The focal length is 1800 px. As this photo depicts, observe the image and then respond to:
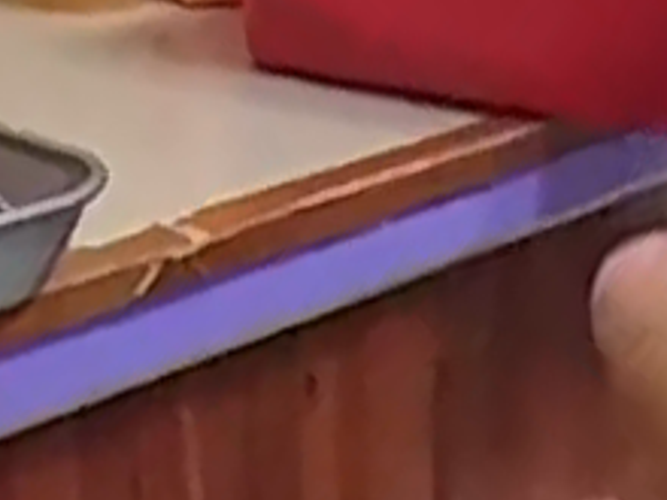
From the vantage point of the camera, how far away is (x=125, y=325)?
420 mm

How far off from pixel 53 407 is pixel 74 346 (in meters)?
0.02

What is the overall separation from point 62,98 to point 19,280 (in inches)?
9.30

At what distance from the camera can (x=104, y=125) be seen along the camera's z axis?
0.60m

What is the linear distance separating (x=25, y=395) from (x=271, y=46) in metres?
0.21

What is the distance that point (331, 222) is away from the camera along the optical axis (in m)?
0.47

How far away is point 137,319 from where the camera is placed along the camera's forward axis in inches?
16.61

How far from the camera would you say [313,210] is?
465 mm

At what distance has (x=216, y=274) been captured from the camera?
0.43 meters

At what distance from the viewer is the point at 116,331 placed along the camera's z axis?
419mm

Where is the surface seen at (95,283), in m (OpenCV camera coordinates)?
(-0.054, 0.008, 0.404)

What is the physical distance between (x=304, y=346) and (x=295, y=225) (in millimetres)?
42

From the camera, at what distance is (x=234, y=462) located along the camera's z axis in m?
0.48

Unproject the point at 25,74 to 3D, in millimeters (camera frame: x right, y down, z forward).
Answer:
(-107, -62, 621)

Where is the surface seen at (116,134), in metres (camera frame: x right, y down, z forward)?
(-0.072, -0.039, 0.598)

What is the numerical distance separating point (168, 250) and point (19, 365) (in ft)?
0.16

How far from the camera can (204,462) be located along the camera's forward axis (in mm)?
475
